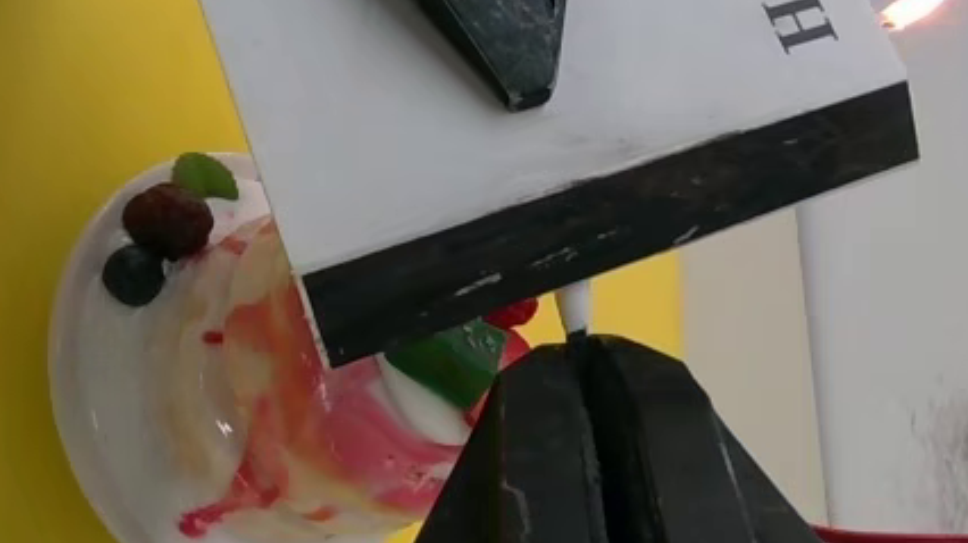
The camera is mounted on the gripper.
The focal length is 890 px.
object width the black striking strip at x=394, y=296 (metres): 0.011
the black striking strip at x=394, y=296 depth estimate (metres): 0.100
